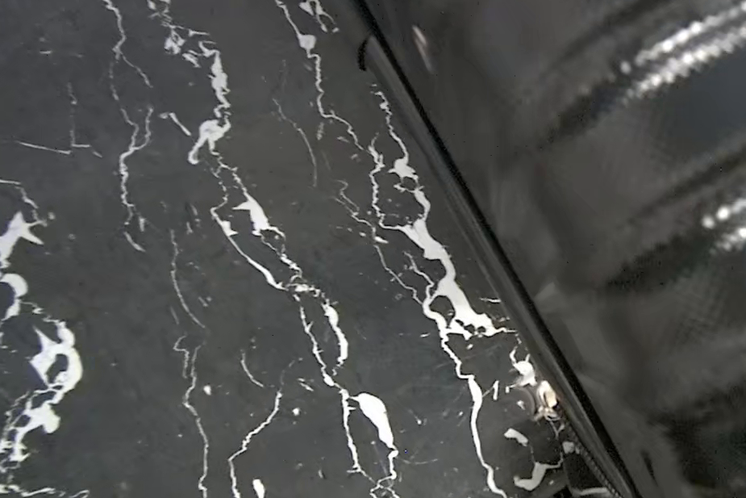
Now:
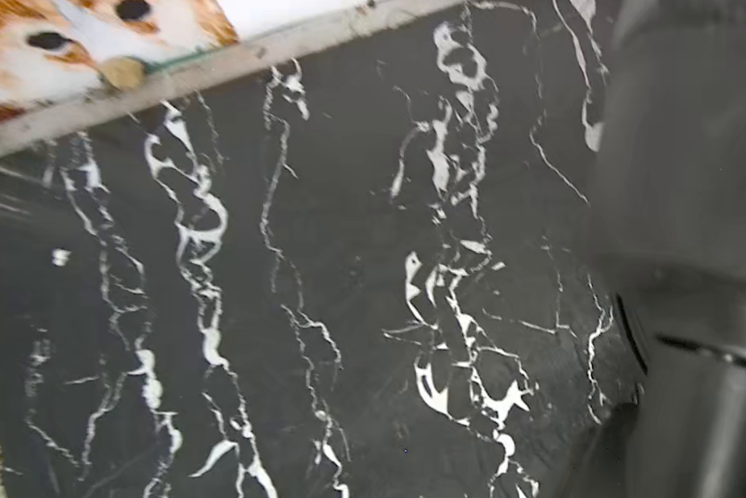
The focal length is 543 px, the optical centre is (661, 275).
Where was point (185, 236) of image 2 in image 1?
out of view
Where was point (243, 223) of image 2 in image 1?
out of view
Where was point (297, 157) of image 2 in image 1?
out of view
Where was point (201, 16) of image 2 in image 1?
out of view
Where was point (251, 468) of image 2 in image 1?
out of view
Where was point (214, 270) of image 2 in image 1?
out of view
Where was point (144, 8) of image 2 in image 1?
out of view
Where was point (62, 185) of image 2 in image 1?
out of view
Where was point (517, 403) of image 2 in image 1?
[22, 232]
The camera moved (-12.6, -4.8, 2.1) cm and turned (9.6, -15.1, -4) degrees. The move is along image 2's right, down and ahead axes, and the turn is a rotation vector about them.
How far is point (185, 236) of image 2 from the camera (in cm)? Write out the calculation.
In image 1: out of view, so can't triangulate
Depth ≈ 28.5 cm
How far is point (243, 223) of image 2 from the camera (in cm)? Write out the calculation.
In image 1: out of view, so can't triangulate
Depth ≈ 28.6 cm
